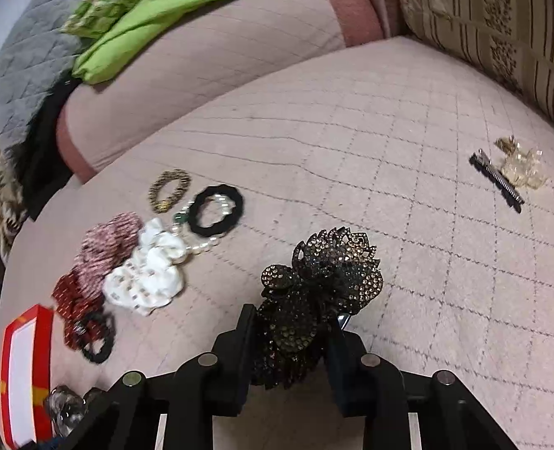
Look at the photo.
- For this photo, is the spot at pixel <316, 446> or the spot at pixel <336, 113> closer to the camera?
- The spot at pixel <316, 446>.
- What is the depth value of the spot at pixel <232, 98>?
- Approximately 0.388 m.
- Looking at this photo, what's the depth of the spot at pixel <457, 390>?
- Approximately 0.049 m.
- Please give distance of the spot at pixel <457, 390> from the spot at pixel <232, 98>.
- Approximately 0.447 m.
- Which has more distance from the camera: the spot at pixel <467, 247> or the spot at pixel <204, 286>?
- The spot at pixel <204, 286>.
